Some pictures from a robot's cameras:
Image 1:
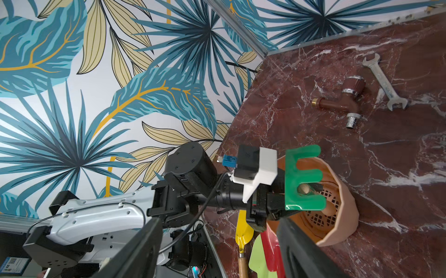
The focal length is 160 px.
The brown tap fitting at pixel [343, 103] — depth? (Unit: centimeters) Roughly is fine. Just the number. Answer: 35
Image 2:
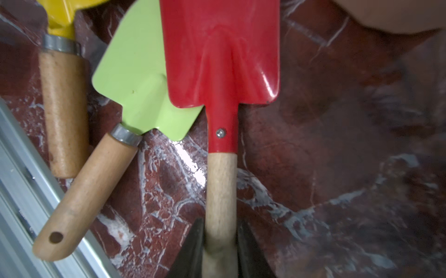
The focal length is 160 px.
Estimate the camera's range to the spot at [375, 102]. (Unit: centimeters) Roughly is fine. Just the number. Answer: 10
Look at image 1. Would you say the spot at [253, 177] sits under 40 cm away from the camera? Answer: Yes
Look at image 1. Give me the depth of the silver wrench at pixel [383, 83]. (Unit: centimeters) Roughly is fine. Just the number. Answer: 32
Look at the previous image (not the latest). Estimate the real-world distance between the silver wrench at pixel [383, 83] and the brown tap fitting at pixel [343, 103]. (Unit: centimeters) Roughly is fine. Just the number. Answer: 7
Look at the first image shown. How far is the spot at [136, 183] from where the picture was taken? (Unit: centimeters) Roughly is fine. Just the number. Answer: 69
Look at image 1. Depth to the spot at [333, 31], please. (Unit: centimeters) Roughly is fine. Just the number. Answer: 48
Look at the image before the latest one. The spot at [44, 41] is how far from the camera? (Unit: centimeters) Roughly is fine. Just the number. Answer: 46
